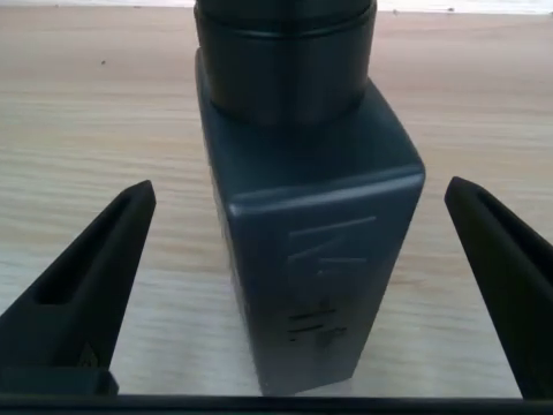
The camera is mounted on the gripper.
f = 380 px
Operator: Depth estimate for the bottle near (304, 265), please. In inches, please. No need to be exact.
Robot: 3
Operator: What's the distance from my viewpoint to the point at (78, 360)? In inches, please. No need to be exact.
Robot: 3
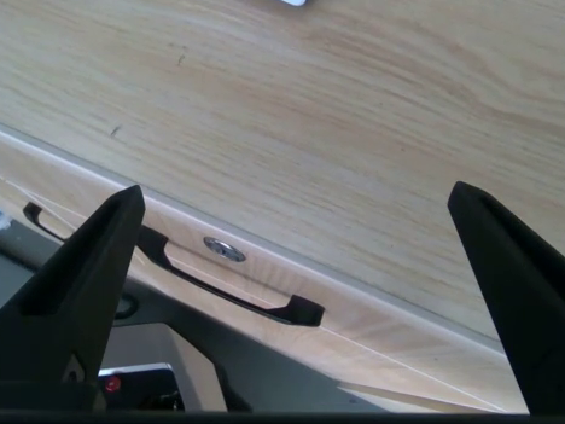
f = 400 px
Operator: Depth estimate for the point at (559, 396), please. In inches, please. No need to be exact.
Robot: 3
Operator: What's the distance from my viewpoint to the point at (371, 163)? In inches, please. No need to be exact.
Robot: 7
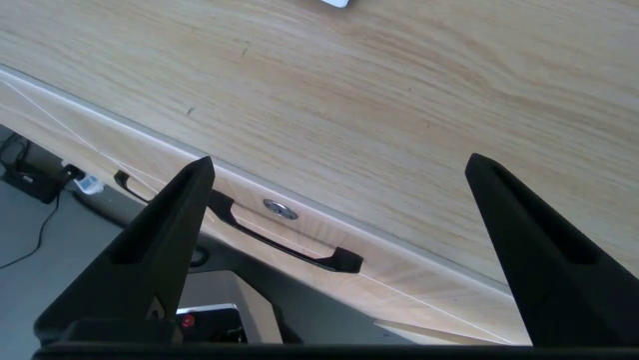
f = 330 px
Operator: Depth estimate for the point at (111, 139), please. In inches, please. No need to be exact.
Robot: 9
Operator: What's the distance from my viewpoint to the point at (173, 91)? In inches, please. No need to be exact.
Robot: 7
